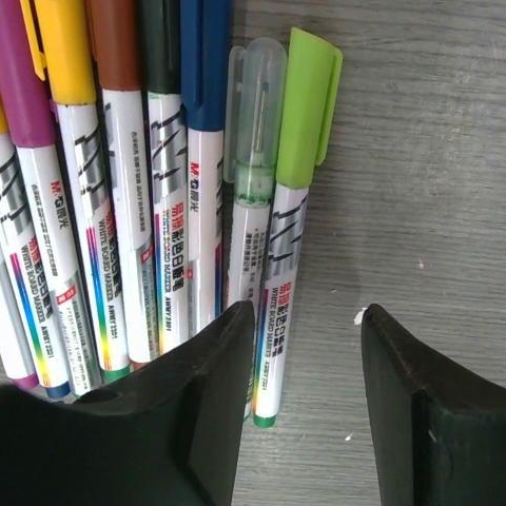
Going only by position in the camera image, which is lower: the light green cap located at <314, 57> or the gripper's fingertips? The gripper's fingertips
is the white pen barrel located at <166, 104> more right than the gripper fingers No
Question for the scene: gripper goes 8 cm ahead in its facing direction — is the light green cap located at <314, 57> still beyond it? No
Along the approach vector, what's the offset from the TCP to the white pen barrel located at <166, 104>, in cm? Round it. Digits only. 3
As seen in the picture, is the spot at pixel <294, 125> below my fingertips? No
